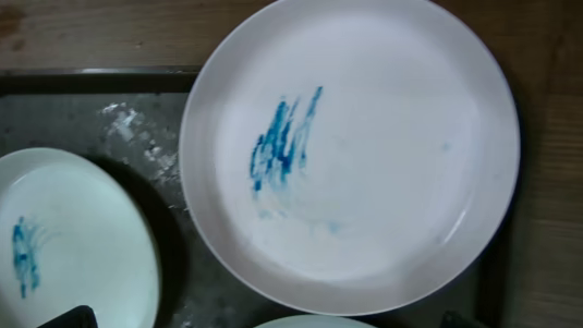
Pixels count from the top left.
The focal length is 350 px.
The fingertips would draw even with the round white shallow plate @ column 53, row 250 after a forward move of 16.3 cm.
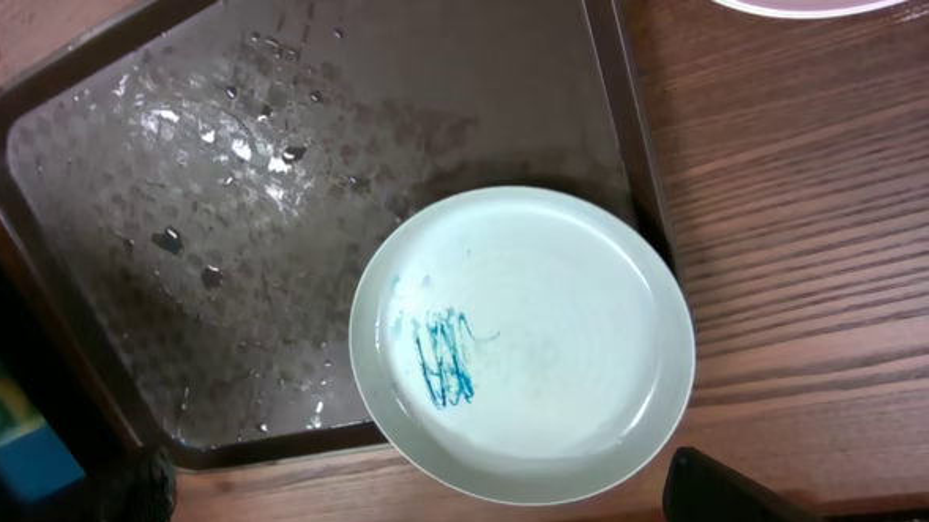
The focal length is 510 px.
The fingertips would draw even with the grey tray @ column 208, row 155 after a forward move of 24.4 cm.
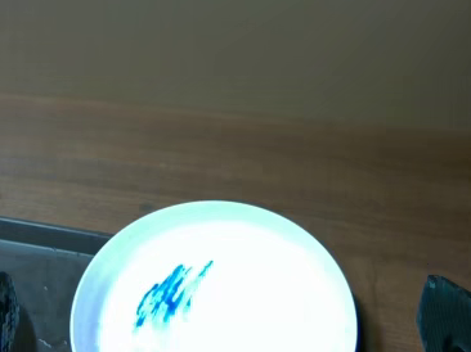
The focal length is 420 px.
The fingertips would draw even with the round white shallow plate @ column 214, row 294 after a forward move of 15.7 cm.
